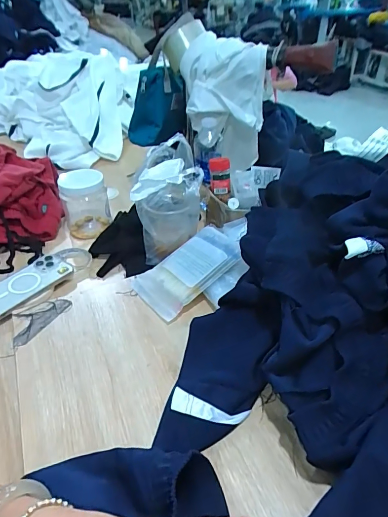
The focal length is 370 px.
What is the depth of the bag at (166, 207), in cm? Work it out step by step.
Endpoints: (182, 134), (149, 265)
Physical span ≈ 23.7 cm
Span in pixels = sqrt((182 - 149)^2 + (265 - 134)^2) = 135 px
Depth = focal length * physical span / span in pixels = 370 * 23.7 / 135 = 65.0 cm
